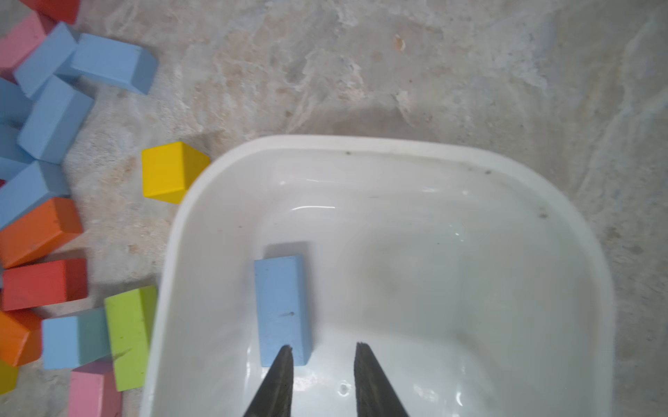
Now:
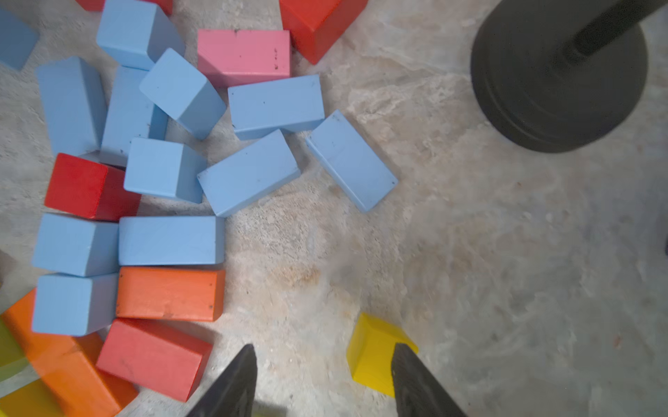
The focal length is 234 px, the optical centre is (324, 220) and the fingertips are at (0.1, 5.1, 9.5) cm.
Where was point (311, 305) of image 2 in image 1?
[139, 185]
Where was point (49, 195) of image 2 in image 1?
out of view
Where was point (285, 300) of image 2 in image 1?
[120, 194]
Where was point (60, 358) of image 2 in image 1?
out of view
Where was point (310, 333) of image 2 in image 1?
[147, 206]
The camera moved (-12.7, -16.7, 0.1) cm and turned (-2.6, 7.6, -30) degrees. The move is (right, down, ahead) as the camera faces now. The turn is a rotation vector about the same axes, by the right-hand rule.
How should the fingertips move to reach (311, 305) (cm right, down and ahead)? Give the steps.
In image 1: (139, 185)
Lens distortion: small
With the camera's turn undone = (139, 185) rotated by (2.6, -7.6, 30) degrees = (133, 61)
Shift in y = 61 - 305 = -244 px
Pixels from centre = 61 - 220 = -159 px
Depth = (focal length × move down - pixels from centre × move ahead) / shift = (234 × (-16.7) - (-159) × 0.1) / (-244) = (-3907.8 - (-15.9)) / (-244) = -3891.9 / (-244) = 16.0 cm
Right of the camera ≈ -0.9 cm
Down from the camera ≈ 5.4 cm
Offset = (right, down, depth) - fingertips = (-0.9, 5.4, 16.0) - (0.1, 5.1, 9.5) = (-1.0, 0.3, 6.5) cm
If I closed now, would that point be between the fingertips? no
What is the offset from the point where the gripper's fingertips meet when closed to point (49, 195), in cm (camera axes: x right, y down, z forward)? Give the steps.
In image 1: out of view, so can't triangulate
Depth by eye ≈ 13.9 cm
Right of the camera = (x - centre x) × depth / focal length = (49 - 324) × 13.9 / 234 = -16.3 cm
Down from the camera = (y - centre y) × depth / focal length = (195 - 220) × 13.9 / 234 = -1.5 cm
Offset = (right, down, depth) - fingertips = (-16.3, -1.5, 13.9) - (0.1, 5.1, 9.5) = (-16.4, -6.6, 4.4) cm
If I closed now, would that point be between the fingertips? no
